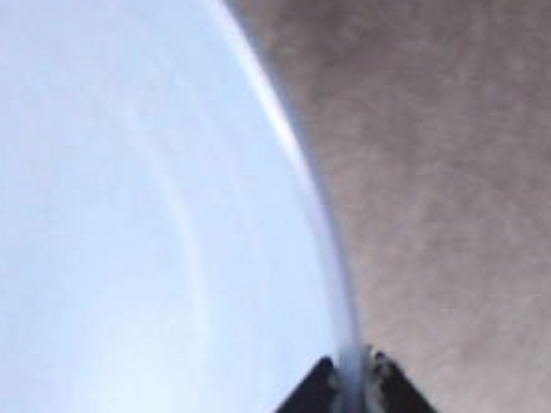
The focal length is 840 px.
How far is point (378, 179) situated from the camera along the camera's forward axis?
0.339 metres

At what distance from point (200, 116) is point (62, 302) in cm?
5.7

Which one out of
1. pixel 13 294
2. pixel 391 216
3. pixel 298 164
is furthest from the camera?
pixel 391 216

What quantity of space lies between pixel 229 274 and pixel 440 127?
0.190 m

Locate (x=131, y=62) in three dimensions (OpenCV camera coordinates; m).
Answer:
(-0.025, -0.026, 0.154)

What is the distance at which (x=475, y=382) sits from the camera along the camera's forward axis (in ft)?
1.044

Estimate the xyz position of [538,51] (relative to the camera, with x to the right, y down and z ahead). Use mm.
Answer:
(99, -59, 310)

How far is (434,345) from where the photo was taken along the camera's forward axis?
326mm

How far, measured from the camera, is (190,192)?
157 millimetres

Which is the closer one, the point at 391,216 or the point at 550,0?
the point at 550,0

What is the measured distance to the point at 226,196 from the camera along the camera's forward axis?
152 millimetres

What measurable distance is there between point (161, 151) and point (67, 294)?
0.138ft

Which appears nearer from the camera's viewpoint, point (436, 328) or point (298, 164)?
point (298, 164)

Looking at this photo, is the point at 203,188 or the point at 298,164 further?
the point at 203,188

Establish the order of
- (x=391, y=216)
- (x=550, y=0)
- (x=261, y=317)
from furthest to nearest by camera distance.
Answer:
1. (x=391, y=216)
2. (x=550, y=0)
3. (x=261, y=317)

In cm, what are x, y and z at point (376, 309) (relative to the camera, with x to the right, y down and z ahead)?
(4.1, 4.2, 33.7)

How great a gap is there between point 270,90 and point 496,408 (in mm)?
225

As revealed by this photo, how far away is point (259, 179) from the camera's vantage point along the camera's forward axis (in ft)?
0.478

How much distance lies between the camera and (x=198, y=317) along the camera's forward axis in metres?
0.165

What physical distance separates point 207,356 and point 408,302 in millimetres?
179

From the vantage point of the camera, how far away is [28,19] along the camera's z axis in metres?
0.163

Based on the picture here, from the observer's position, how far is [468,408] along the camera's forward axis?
31.9cm

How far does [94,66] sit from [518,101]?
0.199 meters
